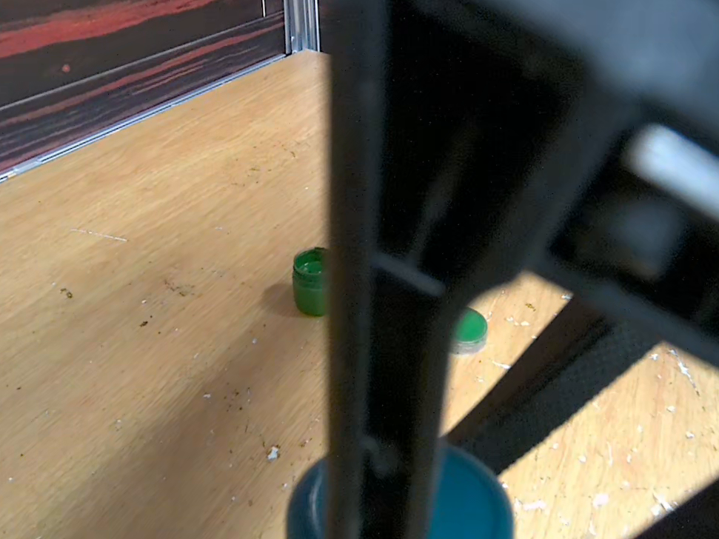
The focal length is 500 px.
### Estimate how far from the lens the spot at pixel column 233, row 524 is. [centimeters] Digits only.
23.8

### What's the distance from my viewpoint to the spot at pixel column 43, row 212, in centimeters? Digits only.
44.3

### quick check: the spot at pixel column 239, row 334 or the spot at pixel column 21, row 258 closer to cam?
spot at pixel column 239, row 334

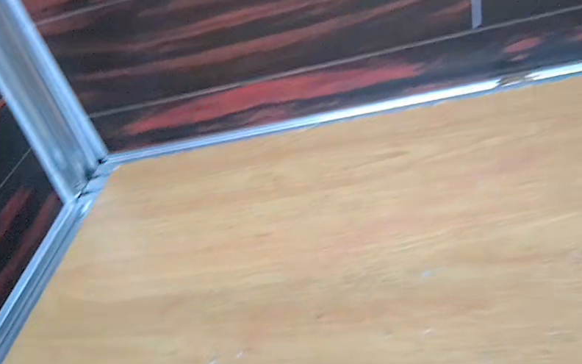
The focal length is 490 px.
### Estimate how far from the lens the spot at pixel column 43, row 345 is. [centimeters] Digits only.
36.7

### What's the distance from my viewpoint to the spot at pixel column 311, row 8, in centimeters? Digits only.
45.6

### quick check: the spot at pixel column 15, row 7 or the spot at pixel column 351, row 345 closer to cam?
spot at pixel column 351, row 345

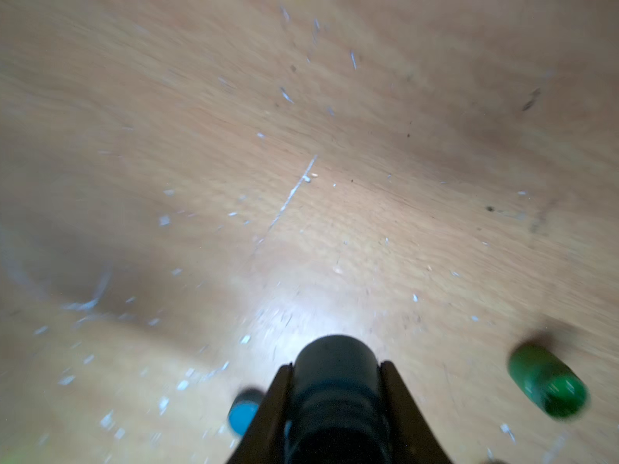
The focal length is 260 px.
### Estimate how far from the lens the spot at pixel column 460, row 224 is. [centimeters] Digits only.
17.8

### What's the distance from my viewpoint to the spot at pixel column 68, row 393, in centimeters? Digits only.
24.4

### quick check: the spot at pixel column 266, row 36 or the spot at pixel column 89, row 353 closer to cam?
spot at pixel column 266, row 36

